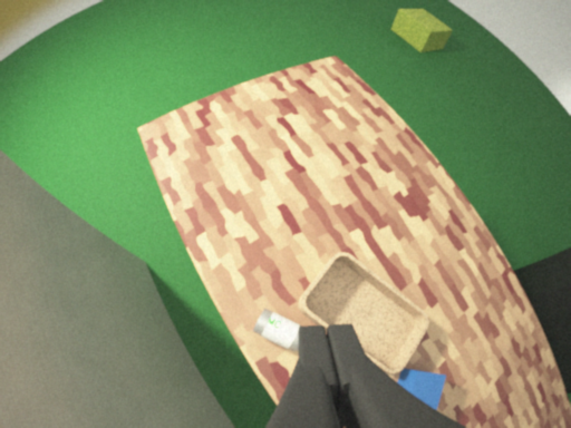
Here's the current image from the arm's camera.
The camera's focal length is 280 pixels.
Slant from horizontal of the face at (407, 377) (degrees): 90°
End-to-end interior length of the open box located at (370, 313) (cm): 20 centimeters
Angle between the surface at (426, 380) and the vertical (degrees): 90°
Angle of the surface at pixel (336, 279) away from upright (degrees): 90°
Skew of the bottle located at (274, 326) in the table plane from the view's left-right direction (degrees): 27°
